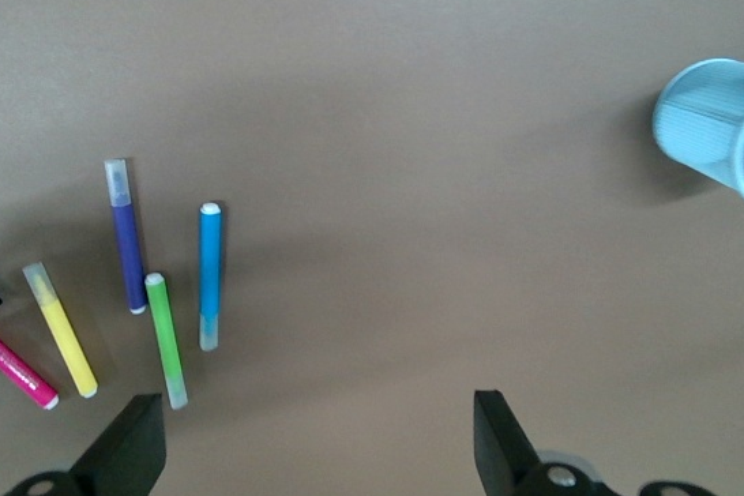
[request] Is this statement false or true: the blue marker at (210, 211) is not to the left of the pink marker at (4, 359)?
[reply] true
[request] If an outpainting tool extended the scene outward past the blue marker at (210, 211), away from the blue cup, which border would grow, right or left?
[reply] left
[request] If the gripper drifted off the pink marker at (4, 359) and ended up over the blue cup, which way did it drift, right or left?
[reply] right
